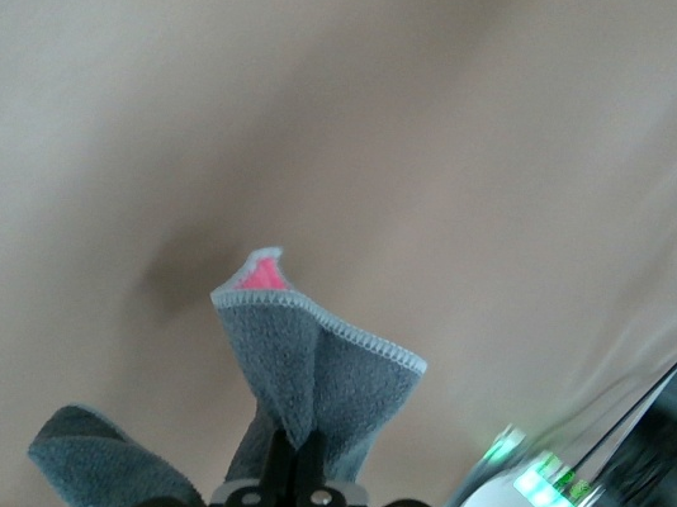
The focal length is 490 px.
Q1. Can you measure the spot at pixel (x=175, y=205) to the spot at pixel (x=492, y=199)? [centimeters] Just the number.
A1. 34

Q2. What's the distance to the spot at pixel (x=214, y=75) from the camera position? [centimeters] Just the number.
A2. 39

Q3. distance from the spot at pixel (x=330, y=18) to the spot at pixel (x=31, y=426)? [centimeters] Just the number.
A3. 43

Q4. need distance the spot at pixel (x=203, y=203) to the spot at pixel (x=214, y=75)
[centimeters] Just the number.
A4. 10

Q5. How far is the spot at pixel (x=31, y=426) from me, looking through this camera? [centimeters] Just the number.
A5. 40

